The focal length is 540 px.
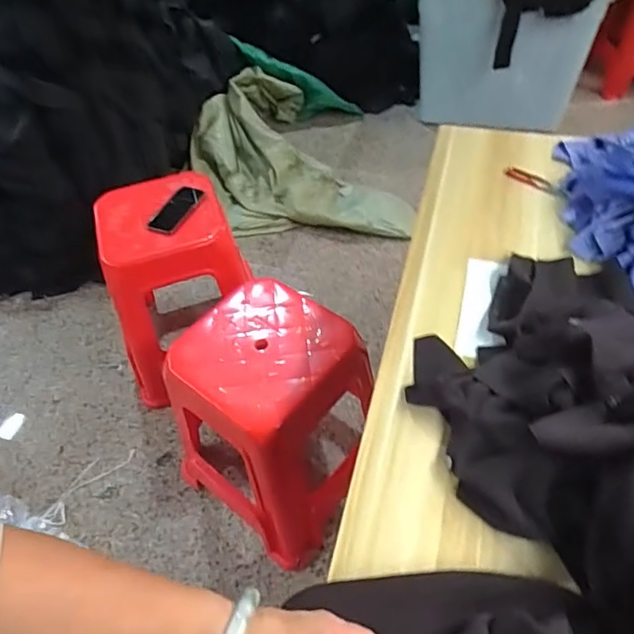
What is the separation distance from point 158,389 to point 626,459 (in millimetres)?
1244

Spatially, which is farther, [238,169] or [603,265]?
[238,169]

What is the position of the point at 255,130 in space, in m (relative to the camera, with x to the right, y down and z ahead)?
(-0.240, -0.724, 2.090)

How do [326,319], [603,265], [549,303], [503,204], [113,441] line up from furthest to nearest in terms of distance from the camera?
[113,441] → [326,319] → [503,204] → [603,265] → [549,303]

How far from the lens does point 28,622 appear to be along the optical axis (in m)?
0.361

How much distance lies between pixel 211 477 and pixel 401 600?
2.725 ft

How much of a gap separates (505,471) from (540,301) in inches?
10.54

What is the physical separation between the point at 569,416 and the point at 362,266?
54.32 inches

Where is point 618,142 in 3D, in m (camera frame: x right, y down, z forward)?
(0.480, -0.277, 0.854)

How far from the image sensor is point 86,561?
0.386 m

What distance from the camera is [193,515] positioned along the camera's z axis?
1.336 metres

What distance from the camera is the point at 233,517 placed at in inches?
51.61

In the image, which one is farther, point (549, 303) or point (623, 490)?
point (549, 303)

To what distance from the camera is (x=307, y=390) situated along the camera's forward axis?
984mm

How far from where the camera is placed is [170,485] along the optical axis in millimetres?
1384

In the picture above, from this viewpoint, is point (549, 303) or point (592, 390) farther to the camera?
point (549, 303)

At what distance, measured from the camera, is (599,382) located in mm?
560

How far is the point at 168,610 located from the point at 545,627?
1.028ft

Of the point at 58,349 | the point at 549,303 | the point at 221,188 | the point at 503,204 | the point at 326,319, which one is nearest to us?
the point at 549,303

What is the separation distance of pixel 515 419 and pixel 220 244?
85.9 cm

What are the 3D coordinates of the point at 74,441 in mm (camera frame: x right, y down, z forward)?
(-671, 345, 1486)

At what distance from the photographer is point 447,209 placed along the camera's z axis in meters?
0.934

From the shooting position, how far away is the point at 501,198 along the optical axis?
0.964 metres
